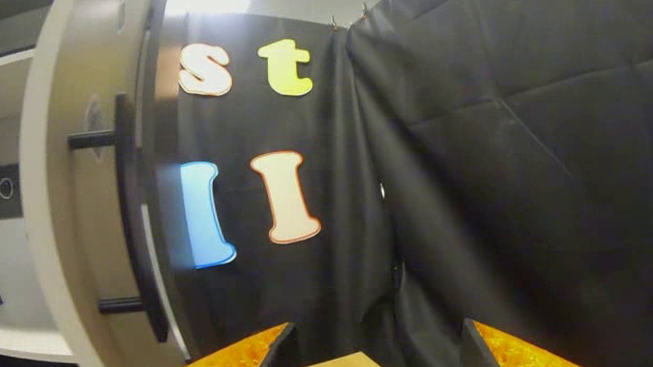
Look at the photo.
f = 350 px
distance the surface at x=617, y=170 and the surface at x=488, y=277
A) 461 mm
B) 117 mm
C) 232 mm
A)
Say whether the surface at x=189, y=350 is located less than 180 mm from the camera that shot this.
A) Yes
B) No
B)
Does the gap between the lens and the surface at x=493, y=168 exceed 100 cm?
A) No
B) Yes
A)
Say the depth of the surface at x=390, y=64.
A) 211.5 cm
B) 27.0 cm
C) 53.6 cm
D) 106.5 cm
D)
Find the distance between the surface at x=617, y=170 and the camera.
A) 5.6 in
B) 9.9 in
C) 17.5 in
C)
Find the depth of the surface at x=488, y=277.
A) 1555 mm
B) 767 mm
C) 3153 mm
B)
